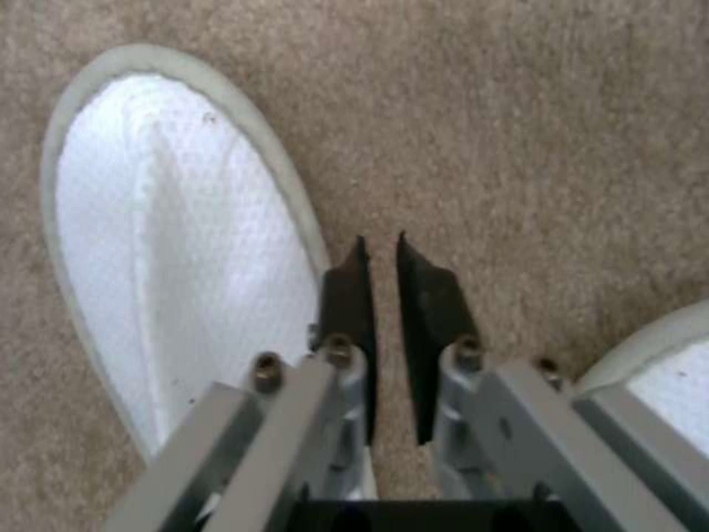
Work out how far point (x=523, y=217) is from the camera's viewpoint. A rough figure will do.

The distance between the lens and point (x=523, y=217) is 136 mm.

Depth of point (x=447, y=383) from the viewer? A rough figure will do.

The estimated depth of point (x=447, y=383) from the camera is 88 mm.

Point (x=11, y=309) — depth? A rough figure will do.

The camera's distance to point (x=11, y=309) comes out to 172 mm.

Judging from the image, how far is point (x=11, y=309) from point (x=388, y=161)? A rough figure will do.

From point (x=11, y=309) to point (x=388, y=161) it is 186 mm.

